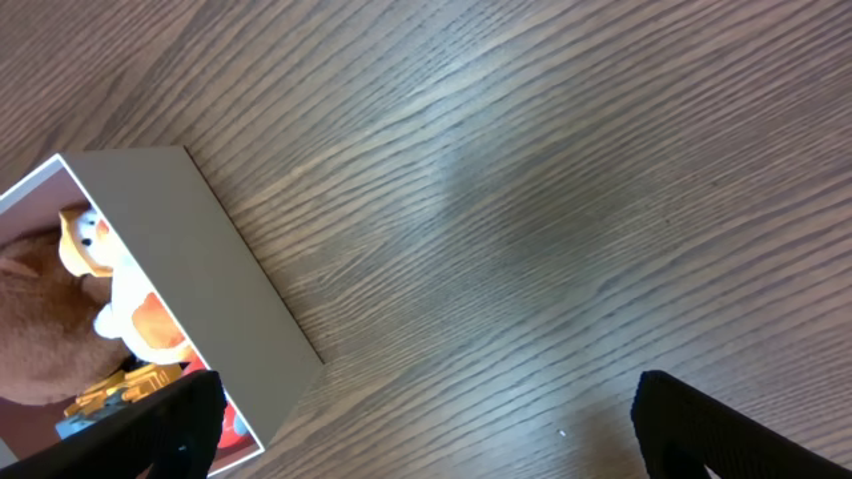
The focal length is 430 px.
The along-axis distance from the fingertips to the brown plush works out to 0.15 m.
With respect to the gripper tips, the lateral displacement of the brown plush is 0.24 m left.
